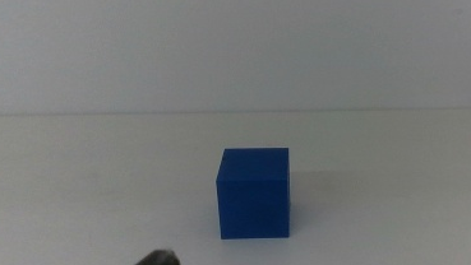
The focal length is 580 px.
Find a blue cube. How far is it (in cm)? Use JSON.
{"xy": [252, 175], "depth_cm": 40.9}
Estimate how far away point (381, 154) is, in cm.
55.5
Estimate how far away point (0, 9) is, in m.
0.602
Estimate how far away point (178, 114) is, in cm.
65.5
